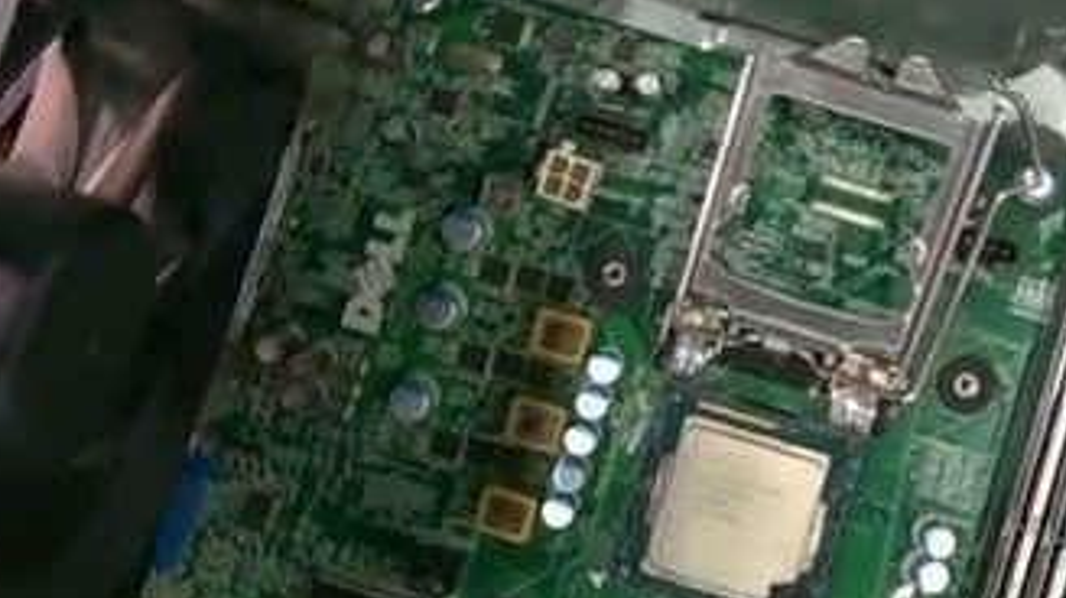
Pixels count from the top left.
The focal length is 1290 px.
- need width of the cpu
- Probably around 3.4 centimeters.
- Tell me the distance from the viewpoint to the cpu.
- 25.4 centimeters or so.
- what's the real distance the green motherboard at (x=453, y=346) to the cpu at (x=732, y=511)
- 6.5 centimeters
